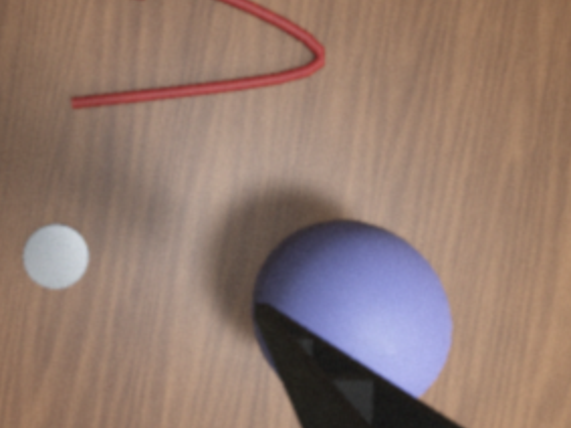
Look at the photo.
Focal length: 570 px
From the look of it, the coin at pixel [55, 257] is 0.19m from the camera.
The distance from the ball at pixel [362, 297] to the coin at pixel [55, 257] is 0.10m.
The ball at pixel [362, 297] is at a depth of 0.16m.
